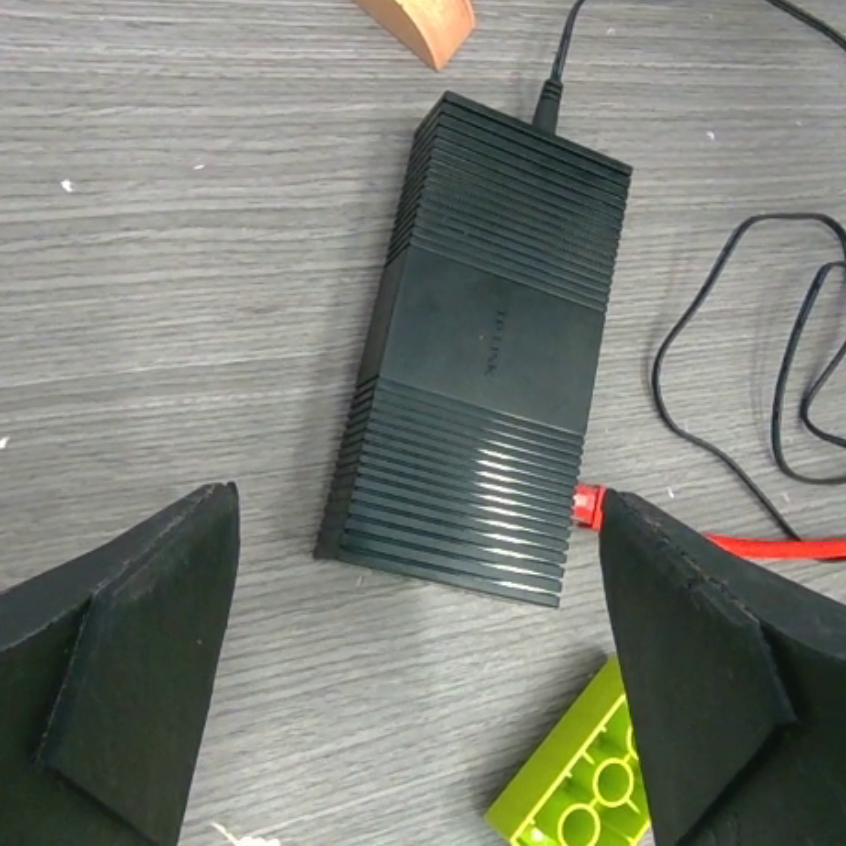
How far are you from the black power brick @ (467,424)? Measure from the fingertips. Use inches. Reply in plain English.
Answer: roughly 2.8 inches
